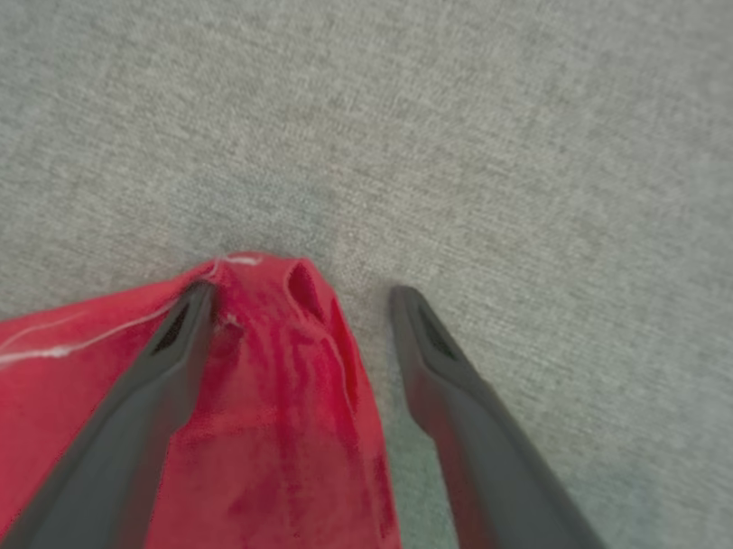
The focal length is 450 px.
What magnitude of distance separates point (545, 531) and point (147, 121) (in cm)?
10.1

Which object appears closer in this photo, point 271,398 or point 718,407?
point 271,398

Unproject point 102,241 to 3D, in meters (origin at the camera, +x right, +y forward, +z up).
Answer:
(-0.058, 0.090, 0.007)

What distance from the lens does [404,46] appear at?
0.101m

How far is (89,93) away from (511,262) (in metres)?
0.102

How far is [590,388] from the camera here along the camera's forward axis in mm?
113

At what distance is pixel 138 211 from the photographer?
3.58 inches

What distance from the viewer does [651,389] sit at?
0.379 feet

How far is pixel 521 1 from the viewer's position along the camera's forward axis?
107 mm

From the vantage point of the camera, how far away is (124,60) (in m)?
0.089

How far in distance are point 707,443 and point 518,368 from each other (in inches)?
1.98

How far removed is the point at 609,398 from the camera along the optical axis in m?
0.114

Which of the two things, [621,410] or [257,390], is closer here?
[257,390]

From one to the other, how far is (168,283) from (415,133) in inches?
2.53

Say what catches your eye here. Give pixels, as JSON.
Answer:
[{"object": "loose white thread", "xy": [54, 352]}]

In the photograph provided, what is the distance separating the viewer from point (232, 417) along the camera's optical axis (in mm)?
93

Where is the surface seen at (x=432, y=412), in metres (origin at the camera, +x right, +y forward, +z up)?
(0.012, 0.085, -0.025)
